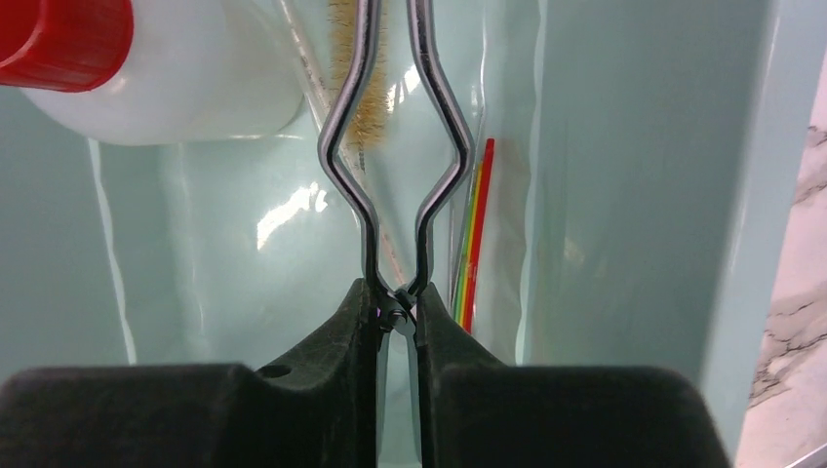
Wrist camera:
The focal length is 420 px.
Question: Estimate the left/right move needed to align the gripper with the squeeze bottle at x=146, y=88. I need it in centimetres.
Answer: 6.1 cm left

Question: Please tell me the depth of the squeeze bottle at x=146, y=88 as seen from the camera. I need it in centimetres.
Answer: about 10.4 cm

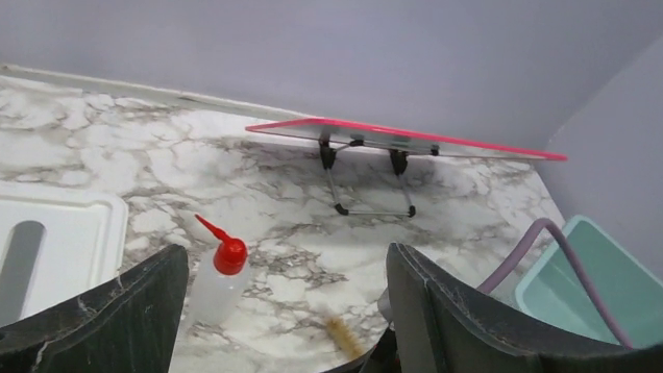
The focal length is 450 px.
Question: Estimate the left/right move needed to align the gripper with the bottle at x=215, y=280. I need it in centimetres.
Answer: 9.6 cm left

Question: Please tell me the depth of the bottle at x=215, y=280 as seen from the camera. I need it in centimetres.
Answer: about 49.0 cm

